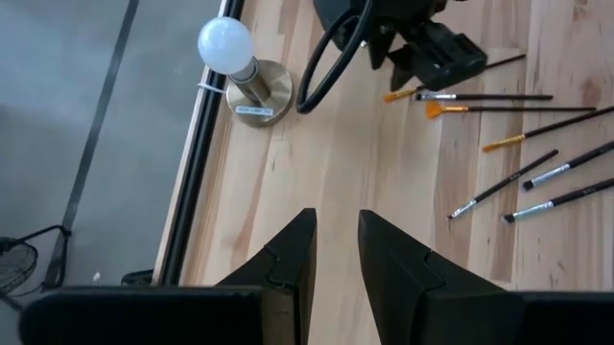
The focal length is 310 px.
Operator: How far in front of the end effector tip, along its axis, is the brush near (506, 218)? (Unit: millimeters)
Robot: It's 210 mm.
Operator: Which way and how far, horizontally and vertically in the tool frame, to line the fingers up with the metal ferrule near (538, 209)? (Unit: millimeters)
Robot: To center the metal ferrule near (538, 209) on the tool axis, the gripper moves 240 mm to the right and 94 mm down.
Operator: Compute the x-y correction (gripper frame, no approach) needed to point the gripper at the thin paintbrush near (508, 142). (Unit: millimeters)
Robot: Go 221 mm to the right and 30 mm down.
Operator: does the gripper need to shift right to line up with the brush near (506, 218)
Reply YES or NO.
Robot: YES
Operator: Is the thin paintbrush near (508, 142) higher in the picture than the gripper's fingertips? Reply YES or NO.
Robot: YES.
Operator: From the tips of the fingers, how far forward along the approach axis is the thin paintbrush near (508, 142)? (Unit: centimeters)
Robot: Looks like 25.3 cm.
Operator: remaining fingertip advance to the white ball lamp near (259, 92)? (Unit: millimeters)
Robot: The white ball lamp near (259, 92): 327 mm.
